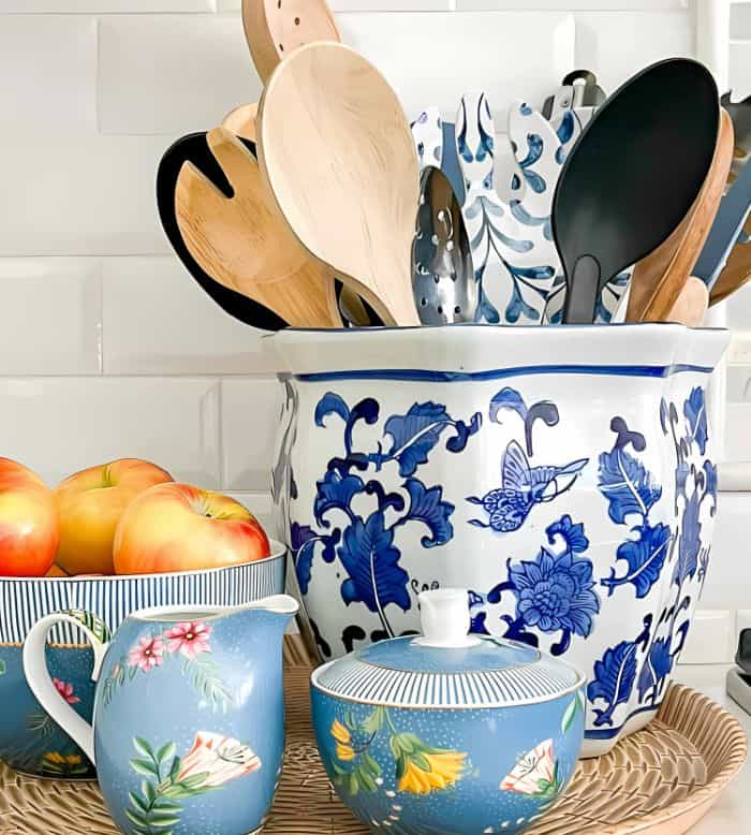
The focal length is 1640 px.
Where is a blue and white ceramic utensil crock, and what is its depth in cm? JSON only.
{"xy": [507, 492], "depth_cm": 73.1}
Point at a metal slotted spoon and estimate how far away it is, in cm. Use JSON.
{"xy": [442, 255], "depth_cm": 83.2}
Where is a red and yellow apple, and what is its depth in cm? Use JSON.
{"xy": [186, 532], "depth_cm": 75.9}
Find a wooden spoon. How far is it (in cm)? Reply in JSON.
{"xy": [344, 171], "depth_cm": 78.3}
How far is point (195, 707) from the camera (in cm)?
65.4
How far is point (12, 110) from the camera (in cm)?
101.9
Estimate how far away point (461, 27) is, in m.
1.02
